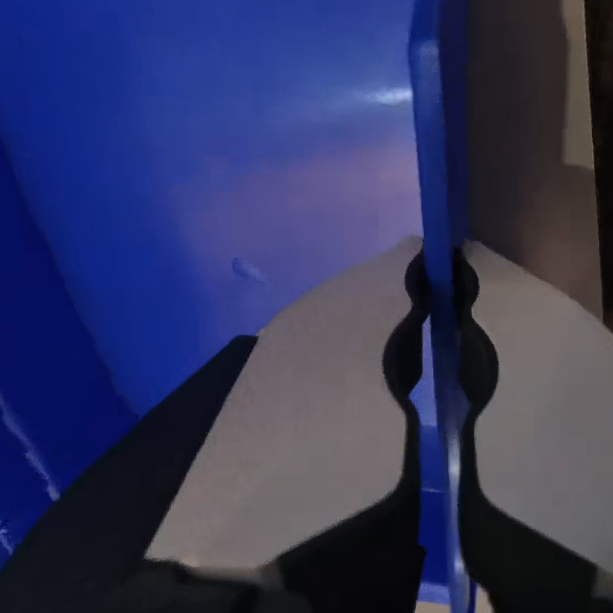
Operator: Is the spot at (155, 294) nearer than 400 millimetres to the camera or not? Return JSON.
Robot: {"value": true}
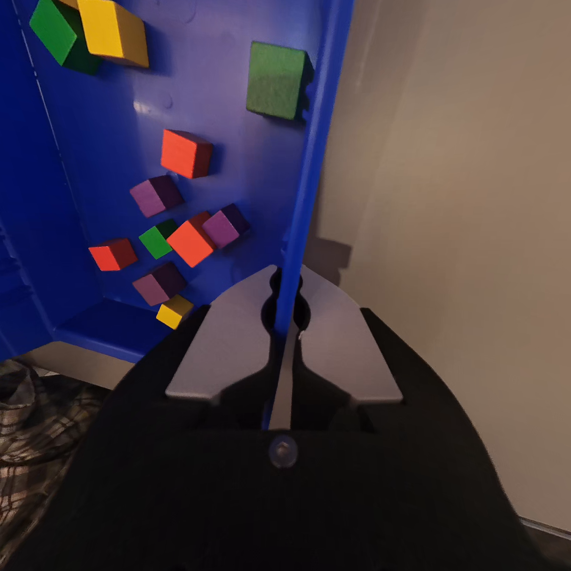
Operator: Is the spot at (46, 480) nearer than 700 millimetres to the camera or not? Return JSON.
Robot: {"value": true}
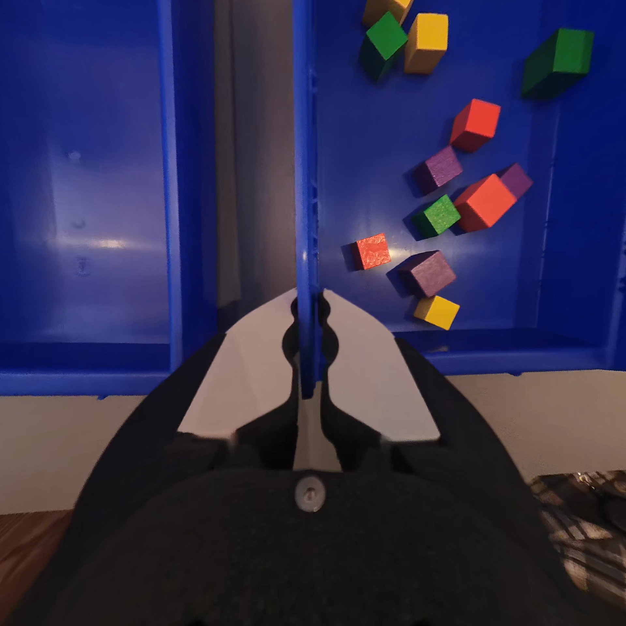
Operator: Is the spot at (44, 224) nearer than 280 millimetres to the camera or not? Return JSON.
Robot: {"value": true}
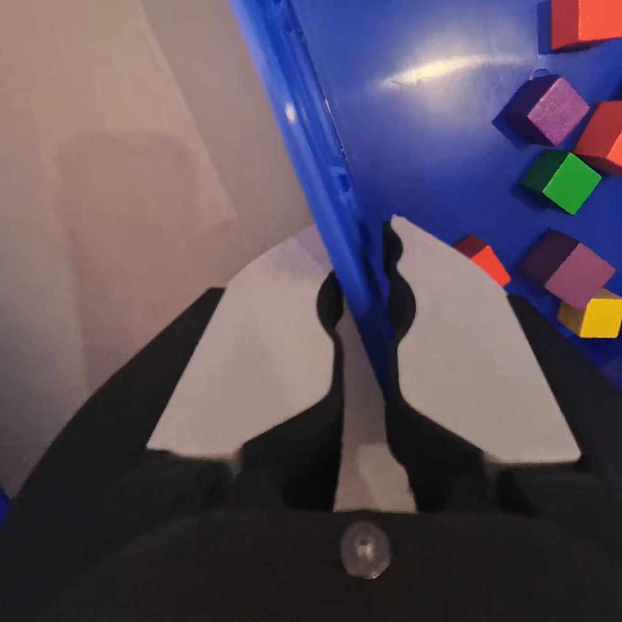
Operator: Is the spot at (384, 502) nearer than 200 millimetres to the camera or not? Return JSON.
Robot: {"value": false}
